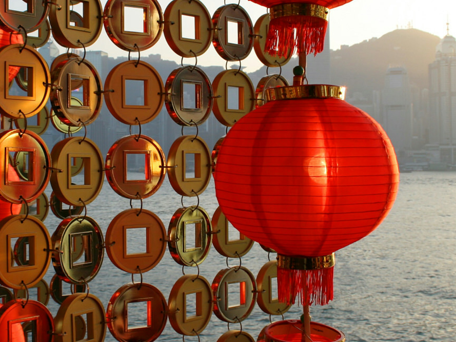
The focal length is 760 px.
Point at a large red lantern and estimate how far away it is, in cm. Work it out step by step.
Location: (306, 183)
Opposite edges: (305, 299), (308, 87)
Span in pixels = √((308 − 305)² + (299 − 87)²) = 212 px
Actual span ≈ 37.4 cm
Distance = focal length × actual span / span in pixels = 760 × 37.4 / 212 = 134.1 cm
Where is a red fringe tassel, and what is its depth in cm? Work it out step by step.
Location: (296, 35)
Opposite edges: (268, 38), (326, 31)
Span in pixels = √((326 − 268)² + (38 − 31)²) = 58 px
Actual span ≈ 11.2 cm
Distance = focal length × actual span / span in pixels = 760 × 11.2 / 58 = 146.8 cm
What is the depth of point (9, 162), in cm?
162.9
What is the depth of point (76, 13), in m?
1.782
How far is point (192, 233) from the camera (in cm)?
200.2
